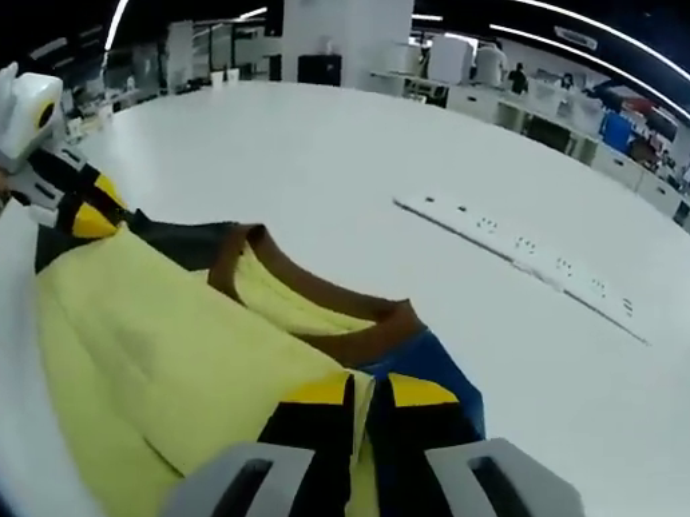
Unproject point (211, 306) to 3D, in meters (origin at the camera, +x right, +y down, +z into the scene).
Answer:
(-0.079, 0.028, 0.152)

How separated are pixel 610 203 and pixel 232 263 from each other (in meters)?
0.580

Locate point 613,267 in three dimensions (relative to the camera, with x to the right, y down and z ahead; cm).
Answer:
(28.5, 1.2, 20.1)

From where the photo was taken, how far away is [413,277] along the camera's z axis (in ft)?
0.625

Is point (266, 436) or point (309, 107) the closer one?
point (266, 436)

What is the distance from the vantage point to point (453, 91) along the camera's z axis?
1.728 m

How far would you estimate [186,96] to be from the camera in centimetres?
95.5

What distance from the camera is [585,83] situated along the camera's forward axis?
331.6 centimetres

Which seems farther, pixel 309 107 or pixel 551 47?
pixel 551 47

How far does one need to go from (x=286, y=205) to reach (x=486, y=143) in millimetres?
425

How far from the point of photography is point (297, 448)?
0.208 ft

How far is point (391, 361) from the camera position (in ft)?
0.441

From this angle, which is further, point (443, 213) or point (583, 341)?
point (443, 213)

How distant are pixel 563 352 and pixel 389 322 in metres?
0.121

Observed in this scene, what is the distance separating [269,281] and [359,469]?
12.2 cm

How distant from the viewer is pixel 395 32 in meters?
2.245

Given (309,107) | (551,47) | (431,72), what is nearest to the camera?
(309,107)

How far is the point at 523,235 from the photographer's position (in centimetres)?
23.4

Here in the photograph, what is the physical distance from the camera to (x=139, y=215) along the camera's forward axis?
22.2 centimetres

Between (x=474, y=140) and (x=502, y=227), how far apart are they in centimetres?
31.8

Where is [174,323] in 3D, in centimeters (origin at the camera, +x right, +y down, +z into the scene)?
(-10.2, 3.9, 14.3)

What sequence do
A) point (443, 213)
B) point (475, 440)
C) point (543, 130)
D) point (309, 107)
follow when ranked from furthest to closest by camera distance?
point (543, 130)
point (309, 107)
point (443, 213)
point (475, 440)

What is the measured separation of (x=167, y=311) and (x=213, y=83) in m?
1.449
